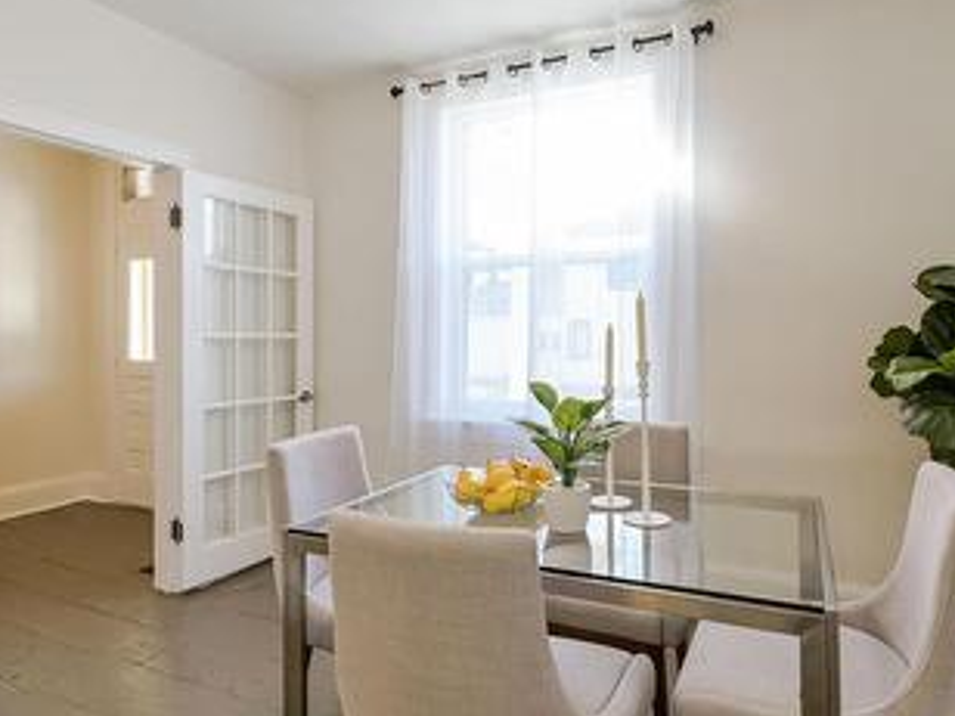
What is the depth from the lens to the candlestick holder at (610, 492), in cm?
195.1
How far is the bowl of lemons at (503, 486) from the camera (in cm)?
183.8
